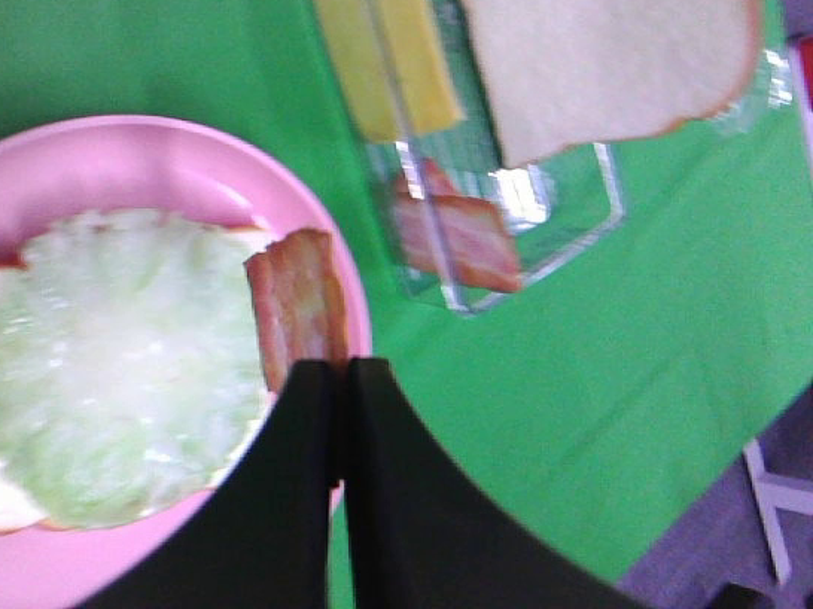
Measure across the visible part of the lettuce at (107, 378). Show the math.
Actual size ≈ 11.5 cm
Edges: (92, 214), (121, 522)
Size in the image = √((121 - 92)² + (522 - 214)²) = 309 px
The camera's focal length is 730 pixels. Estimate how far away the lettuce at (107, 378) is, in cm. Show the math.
Depth = focal length · actual size / size in the image = 730 · 11.5 / 309 = 27.2 cm
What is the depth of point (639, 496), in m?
0.477
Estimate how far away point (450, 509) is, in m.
0.075
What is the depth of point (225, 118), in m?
0.333
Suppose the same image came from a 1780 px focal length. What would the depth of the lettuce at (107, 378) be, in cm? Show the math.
Depth = focal length · actual size / size in the image = 1780 · 11.5 / 309 = 66.2 cm
